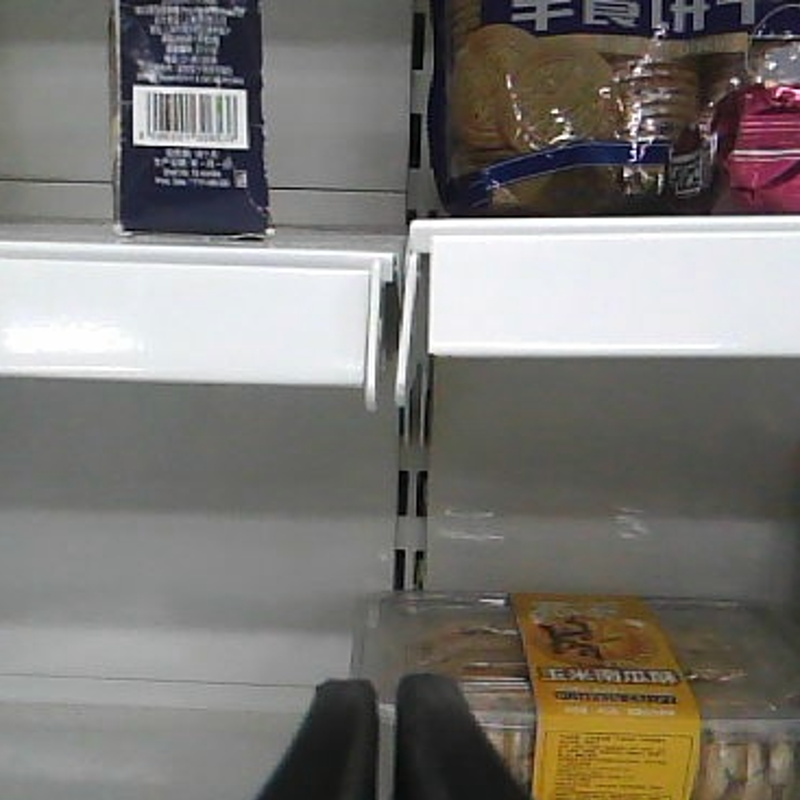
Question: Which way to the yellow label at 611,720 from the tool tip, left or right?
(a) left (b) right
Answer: b

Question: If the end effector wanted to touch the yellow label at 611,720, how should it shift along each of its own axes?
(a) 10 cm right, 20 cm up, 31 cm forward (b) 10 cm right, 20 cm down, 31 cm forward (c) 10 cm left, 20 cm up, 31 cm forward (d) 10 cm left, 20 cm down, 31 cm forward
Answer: b

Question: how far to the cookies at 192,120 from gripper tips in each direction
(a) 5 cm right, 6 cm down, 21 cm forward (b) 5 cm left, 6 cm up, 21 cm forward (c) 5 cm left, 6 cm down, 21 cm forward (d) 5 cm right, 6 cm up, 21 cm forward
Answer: b

